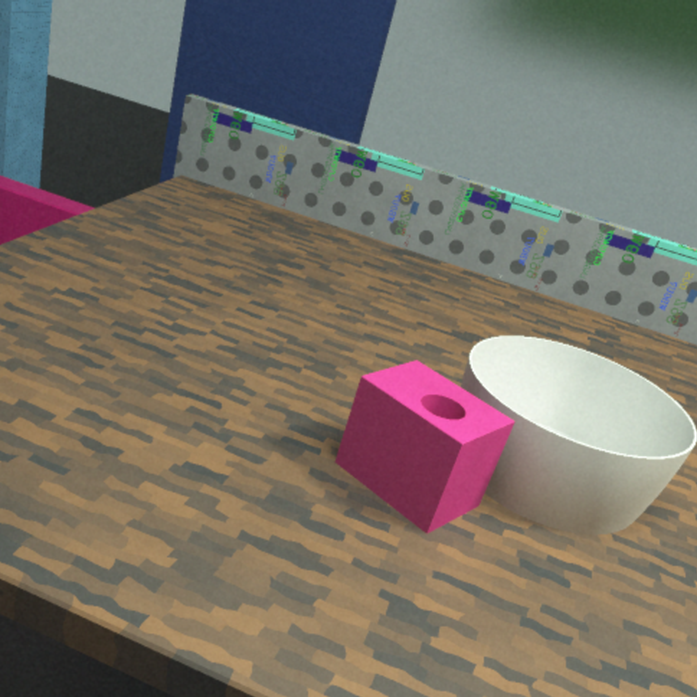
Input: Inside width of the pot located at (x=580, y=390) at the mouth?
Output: Roughly 17.2 cm
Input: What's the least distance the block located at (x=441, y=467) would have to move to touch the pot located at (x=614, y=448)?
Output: Roughly 0.7 cm
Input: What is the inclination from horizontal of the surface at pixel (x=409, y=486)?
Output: Roughly 90 degrees
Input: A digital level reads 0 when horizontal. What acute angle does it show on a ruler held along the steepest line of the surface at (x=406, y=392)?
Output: Roughly 0 degrees
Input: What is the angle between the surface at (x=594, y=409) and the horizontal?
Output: Roughly 81 degrees
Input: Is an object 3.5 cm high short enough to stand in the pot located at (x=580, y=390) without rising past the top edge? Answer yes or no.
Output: Yes
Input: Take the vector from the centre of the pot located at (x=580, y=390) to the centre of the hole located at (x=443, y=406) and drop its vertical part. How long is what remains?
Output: Roughly 13.7 cm
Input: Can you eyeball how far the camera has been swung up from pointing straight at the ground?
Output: Roughly 65 degrees
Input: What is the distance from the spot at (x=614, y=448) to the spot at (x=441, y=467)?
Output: Roughly 23.9 cm
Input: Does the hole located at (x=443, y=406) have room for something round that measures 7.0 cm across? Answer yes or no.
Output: No
